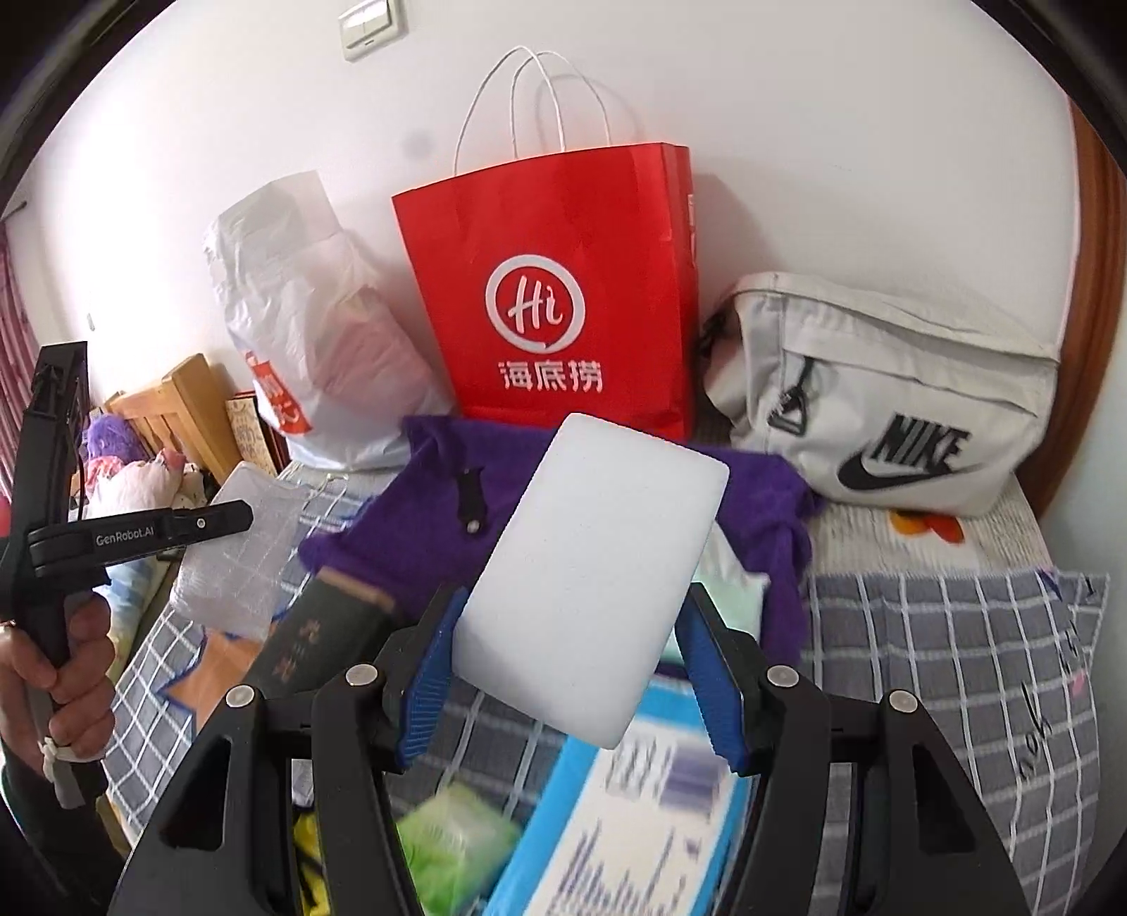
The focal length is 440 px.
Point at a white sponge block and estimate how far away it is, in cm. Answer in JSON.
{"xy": [569, 615], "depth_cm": 9.9}
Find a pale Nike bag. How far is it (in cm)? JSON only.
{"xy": [894, 402], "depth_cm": 25.8}
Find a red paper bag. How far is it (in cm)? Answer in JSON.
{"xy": [557, 268], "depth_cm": 29.7}
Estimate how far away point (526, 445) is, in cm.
40.6
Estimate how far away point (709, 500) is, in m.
0.106
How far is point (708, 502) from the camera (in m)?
0.106
